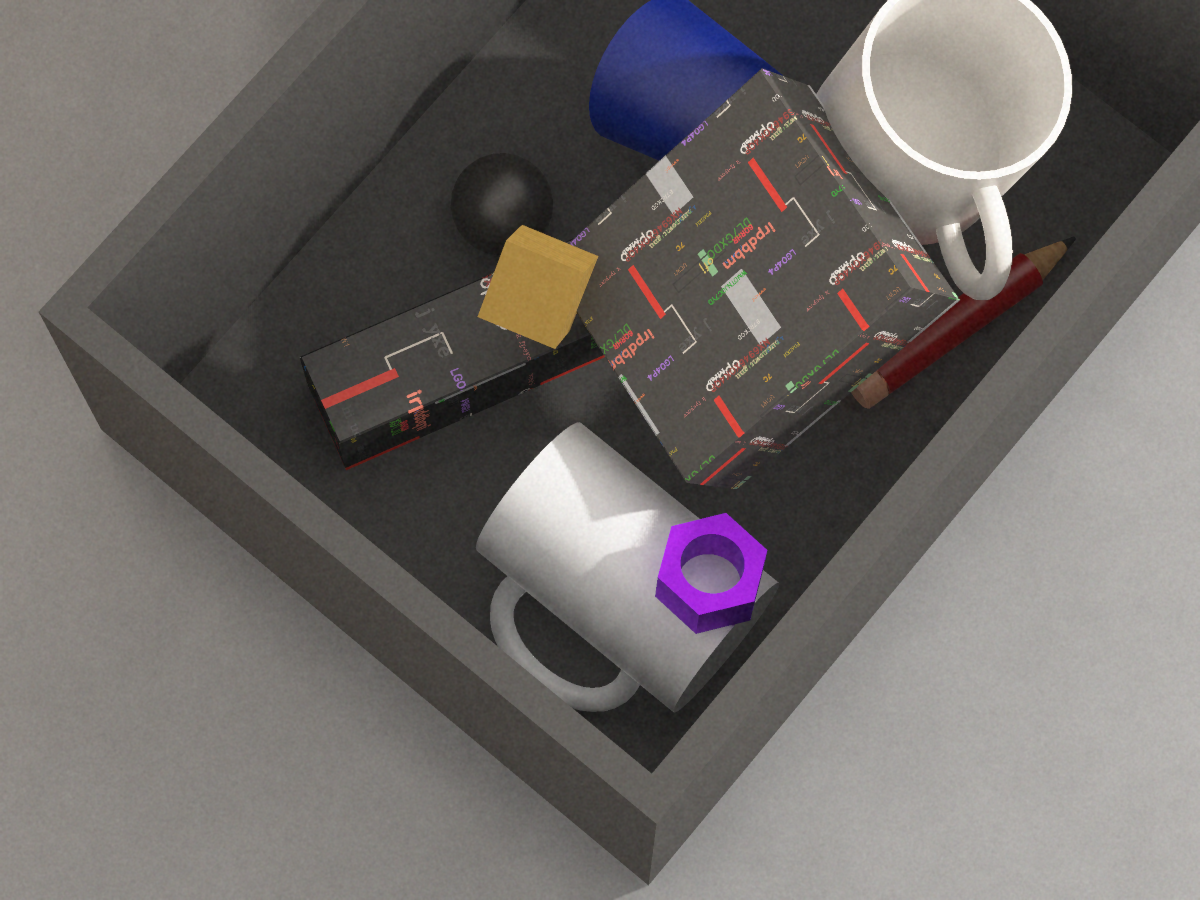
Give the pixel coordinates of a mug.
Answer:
(953,115)

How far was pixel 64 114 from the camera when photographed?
4.840 ft

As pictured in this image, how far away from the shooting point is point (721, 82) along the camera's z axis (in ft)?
4.52

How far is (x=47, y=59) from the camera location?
148.2 cm

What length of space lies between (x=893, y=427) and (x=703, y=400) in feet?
0.47

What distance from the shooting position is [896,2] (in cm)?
130.8

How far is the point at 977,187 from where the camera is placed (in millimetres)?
1307

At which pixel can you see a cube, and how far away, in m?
(537, 286), 1.324 m

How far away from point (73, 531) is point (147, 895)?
0.514 ft

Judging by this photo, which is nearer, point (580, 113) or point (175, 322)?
point (175, 322)

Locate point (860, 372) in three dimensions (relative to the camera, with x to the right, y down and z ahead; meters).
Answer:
(0.101, -0.030, 1.325)

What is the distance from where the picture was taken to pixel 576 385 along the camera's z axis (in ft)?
4.73

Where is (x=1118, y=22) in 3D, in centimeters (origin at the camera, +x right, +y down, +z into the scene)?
(21.3, -17.5, 139.9)

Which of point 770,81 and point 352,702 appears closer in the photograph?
point 770,81

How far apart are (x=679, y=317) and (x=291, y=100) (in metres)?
0.17

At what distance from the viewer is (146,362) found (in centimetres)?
127.0

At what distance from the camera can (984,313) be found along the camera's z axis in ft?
4.71

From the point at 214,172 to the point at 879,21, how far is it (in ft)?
0.85

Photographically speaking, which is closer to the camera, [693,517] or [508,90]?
[693,517]
